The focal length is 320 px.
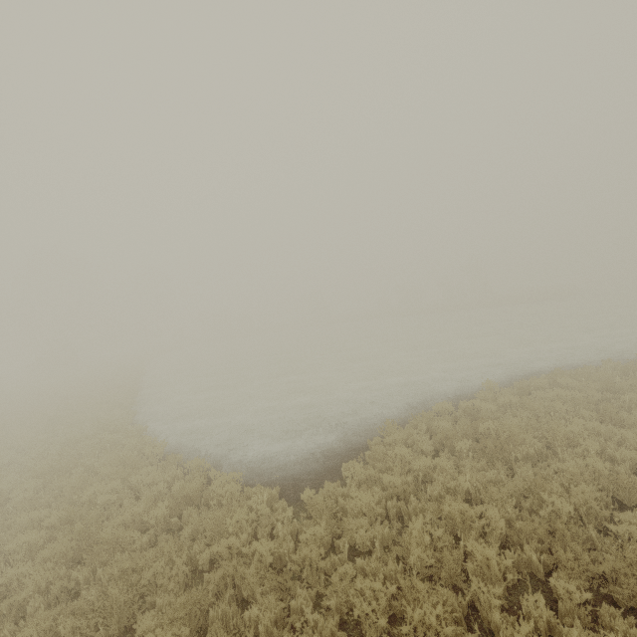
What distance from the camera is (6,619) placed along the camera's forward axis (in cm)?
539

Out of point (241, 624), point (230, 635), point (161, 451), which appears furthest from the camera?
point (161, 451)

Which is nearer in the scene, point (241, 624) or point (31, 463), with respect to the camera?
point (241, 624)

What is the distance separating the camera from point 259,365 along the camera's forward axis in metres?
29.4

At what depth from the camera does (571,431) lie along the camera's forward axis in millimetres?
8344

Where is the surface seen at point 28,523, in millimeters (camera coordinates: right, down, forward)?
(-7078, 4989, 7770)

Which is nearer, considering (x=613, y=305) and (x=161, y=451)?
(x=161, y=451)

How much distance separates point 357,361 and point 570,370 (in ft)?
44.9

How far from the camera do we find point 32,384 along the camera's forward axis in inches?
1352

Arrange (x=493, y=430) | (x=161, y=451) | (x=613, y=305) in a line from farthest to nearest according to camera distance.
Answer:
(x=613, y=305) → (x=161, y=451) → (x=493, y=430)

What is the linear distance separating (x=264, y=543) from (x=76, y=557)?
14.1 ft

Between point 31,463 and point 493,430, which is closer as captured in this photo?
point 493,430

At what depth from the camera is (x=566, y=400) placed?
998cm

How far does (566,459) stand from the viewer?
24.0 ft

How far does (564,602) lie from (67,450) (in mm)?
15026

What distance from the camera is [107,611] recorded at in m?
5.01

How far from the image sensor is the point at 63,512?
752cm

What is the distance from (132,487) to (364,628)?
7681 mm

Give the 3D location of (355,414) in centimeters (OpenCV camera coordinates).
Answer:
(152, 391, 1297)

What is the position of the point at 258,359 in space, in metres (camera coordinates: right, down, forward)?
(-6.22, 4.27, 32.91)

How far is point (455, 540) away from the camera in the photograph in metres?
5.82
